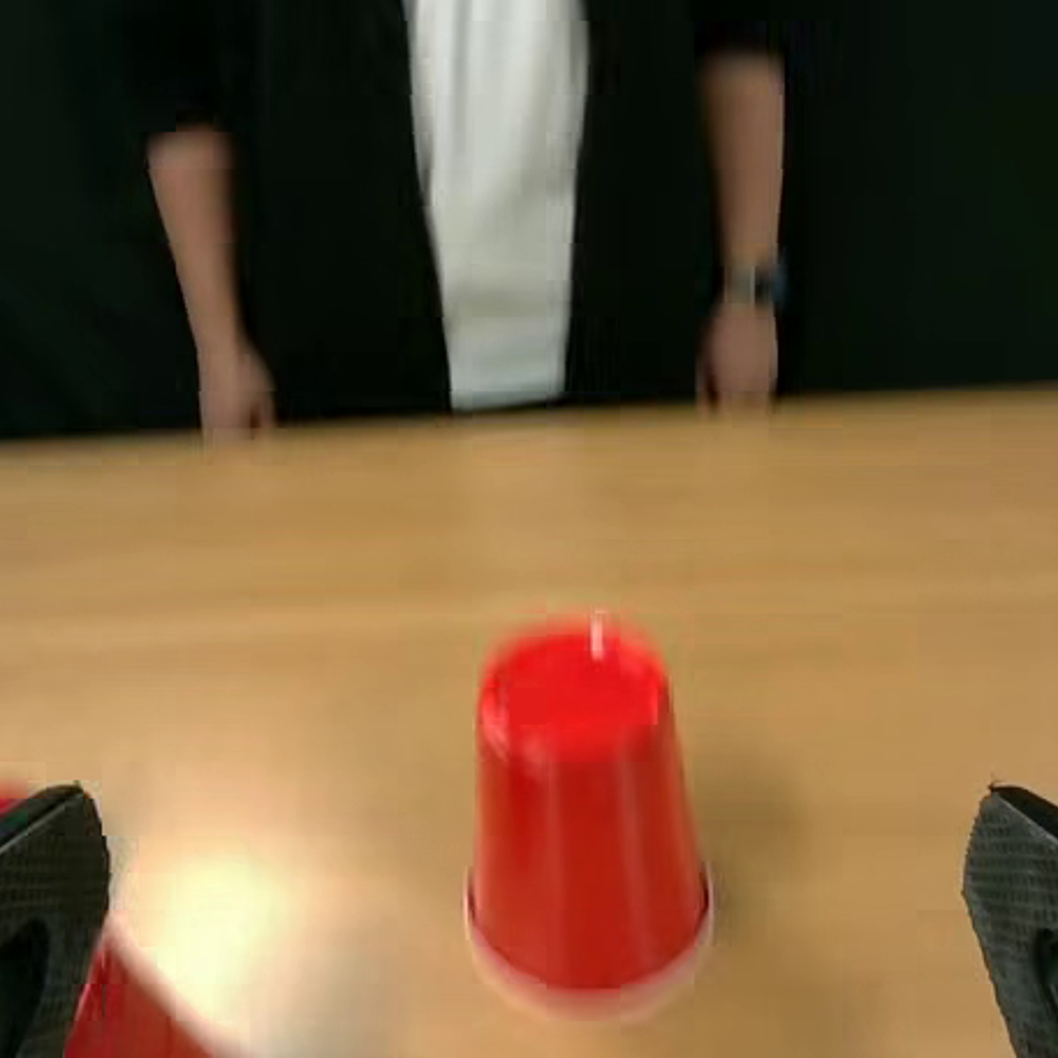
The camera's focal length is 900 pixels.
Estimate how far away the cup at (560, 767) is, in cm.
32.7
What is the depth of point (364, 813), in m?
0.400
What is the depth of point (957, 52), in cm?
77.8
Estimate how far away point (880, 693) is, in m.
0.435
